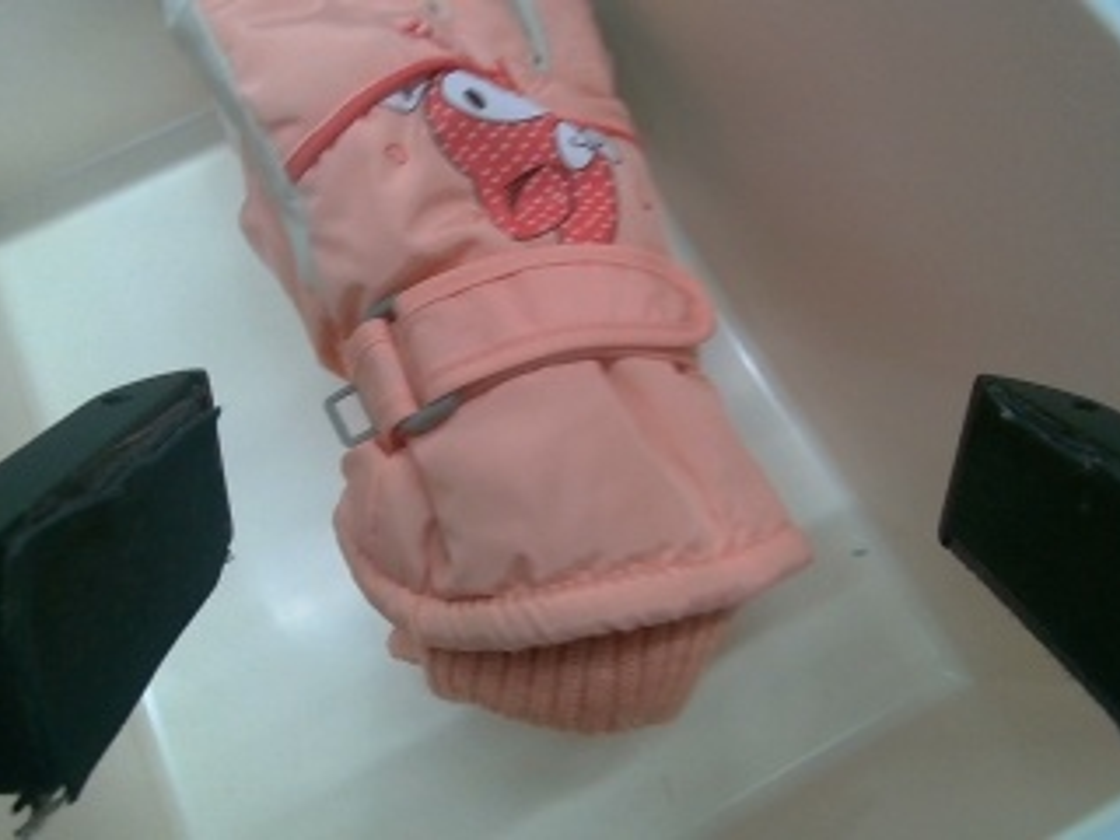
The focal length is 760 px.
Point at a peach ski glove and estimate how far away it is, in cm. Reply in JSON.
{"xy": [530, 404], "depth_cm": 13.0}
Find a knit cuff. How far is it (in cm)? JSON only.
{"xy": [575, 673], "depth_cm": 13.4}
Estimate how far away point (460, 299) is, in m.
0.134
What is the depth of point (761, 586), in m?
0.144
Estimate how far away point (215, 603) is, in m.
0.210
